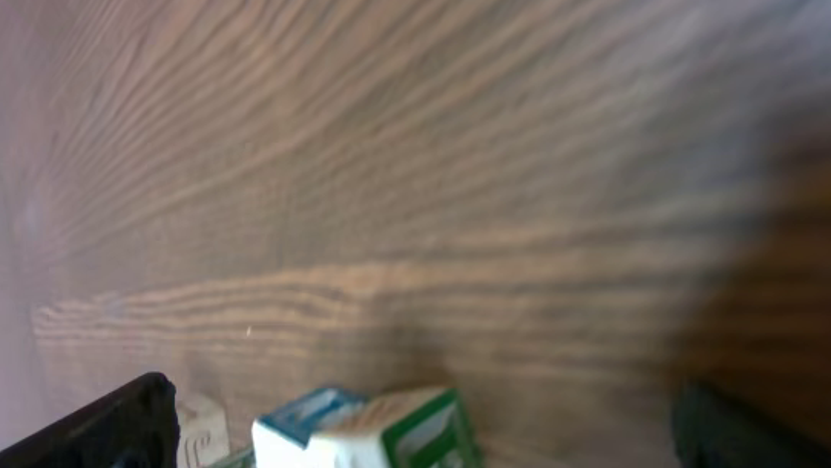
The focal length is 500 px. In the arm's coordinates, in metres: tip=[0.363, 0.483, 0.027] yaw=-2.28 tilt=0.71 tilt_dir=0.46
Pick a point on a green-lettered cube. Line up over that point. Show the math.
Green-lettered cube: at (410, 445)
Spot straight below the gripper: (523, 346)
Error right in the image: about -0.019 m
Error up in the image: about -0.026 m
Image right, in the arm's axes = (cos(yaw), sin(yaw)) = (cos(-2.28), sin(-2.28)) = (-0.651, -0.759)
Image up, in the arm's axes = (-sin(yaw), cos(yaw)) = (0.759, -0.651)
Move = error right * image right + error up * image up = -0.019 * (-0.651, -0.759) + (-0.026) * (0.759, -0.651) = (-0.007, 0.031) m
New position = tip + move = (0.363, 0.483) + (-0.007, 0.031) = (0.356, 0.514) m
Length of the move = sqrt((-0.007)^2 + 0.031^2) = 0.032 m
Lined up before moving (within 0.02 m)? 0.032 >= 0.02, so no
